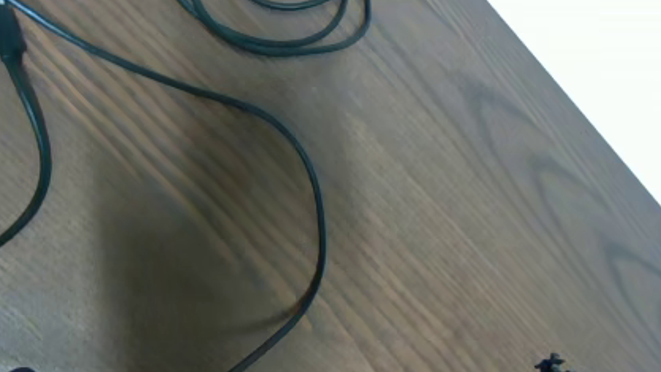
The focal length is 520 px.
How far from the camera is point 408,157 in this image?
0.392 meters

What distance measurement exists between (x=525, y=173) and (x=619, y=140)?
5.50 inches

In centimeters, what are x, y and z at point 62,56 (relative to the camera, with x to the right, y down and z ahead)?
(-15.1, -7.3, 28.4)

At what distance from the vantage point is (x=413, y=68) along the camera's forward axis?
42.1 centimetres

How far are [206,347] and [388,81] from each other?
0.239m

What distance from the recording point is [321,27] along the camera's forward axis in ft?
1.262

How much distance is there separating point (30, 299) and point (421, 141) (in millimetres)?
285

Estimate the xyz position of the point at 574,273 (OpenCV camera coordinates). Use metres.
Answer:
(0.211, 0.076, 0.453)

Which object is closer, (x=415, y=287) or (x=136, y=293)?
(x=136, y=293)

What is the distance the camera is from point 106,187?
0.276 m

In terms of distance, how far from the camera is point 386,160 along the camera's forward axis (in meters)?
0.381

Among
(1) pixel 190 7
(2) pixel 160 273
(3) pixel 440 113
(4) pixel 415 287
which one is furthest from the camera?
(3) pixel 440 113

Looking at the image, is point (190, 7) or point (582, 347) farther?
point (582, 347)

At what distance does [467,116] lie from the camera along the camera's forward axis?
437 millimetres

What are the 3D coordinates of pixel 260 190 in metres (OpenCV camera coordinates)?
(-0.045, 0.003, 0.322)

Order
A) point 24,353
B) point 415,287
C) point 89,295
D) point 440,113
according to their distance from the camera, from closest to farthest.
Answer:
point 24,353 < point 89,295 < point 415,287 < point 440,113

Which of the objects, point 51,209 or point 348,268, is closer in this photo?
point 51,209

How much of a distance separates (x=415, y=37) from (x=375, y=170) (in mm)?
129

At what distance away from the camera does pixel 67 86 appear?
0.280 m

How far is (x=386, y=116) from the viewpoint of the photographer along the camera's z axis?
0.392m

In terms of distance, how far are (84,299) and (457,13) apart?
14.98 inches

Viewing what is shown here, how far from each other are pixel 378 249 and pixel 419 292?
4.4 centimetres

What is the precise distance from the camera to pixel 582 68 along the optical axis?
0.495 m
